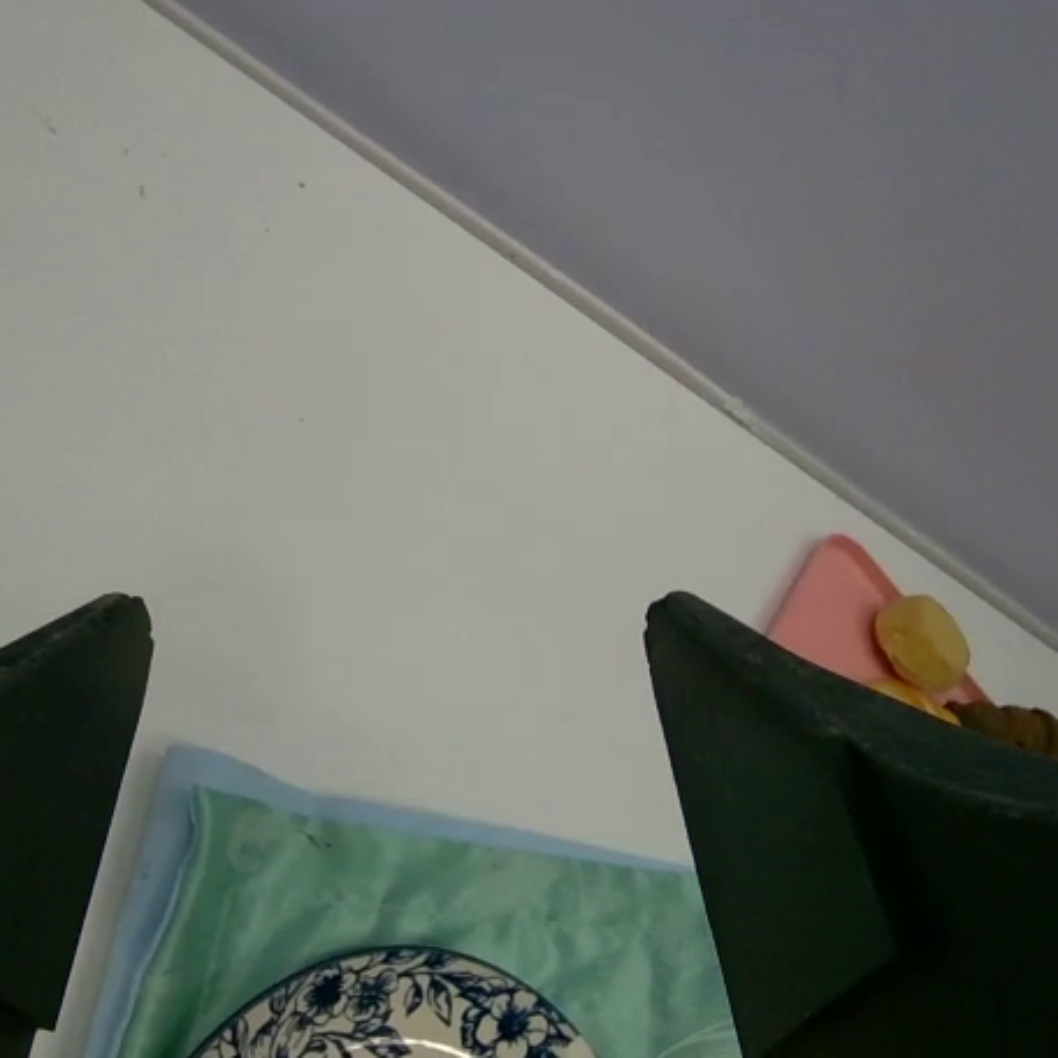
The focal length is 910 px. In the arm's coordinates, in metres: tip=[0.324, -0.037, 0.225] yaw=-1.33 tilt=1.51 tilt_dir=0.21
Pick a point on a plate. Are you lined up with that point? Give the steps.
Plate: at (409, 1001)
Going straight down, the gripper lands at: (80, 876)
Offset right in the image ≈ 0.120 m
Offset up in the image ≈ -0.031 m
Image right, in the arm's axes = (cos(yaw), sin(yaw)) = (cos(-1.33), sin(-1.33)) = (0.238, -0.971)
Image up, in the arm's axes = (-sin(yaw), cos(yaw)) = (0.971, 0.238)
Move = offset right * image right + offset up * image up = 0.120 * (0.238, -0.971) + (-0.031) * (0.971, 0.238) = (-0.002, -0.124) m
Goal = tip + move = (0.324, -0.037) + (-0.002, -0.124) = (0.322, -0.161) m
Length of the move = sqrt((-0.002)^2 + (-0.124)^2) = 0.124 m
Lined up (within 0.02 m)? 0.124 >= 0.02, so no
